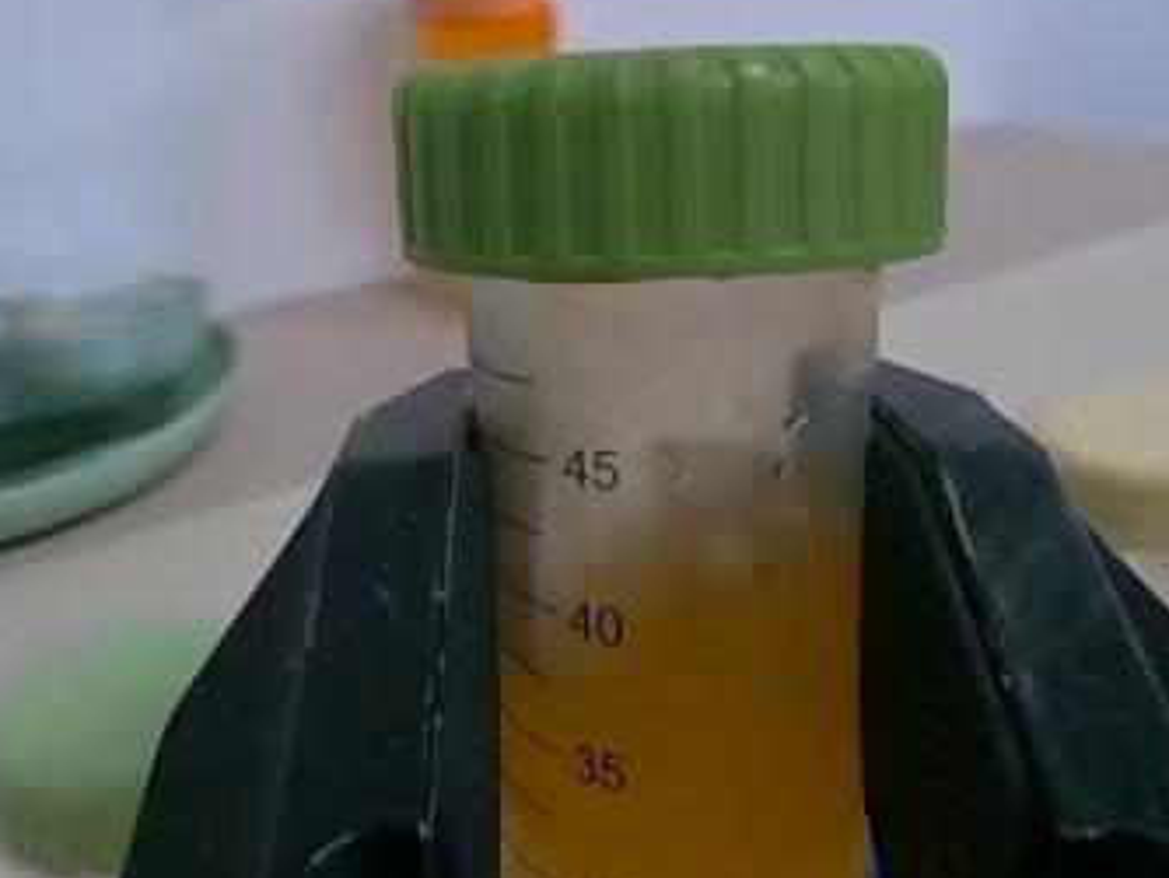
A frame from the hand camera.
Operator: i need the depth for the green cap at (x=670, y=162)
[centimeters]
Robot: 7.3 centimeters
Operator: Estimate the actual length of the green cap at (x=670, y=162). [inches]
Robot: 1.3 inches
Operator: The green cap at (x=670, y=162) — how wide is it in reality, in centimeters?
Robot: 1.2 centimeters
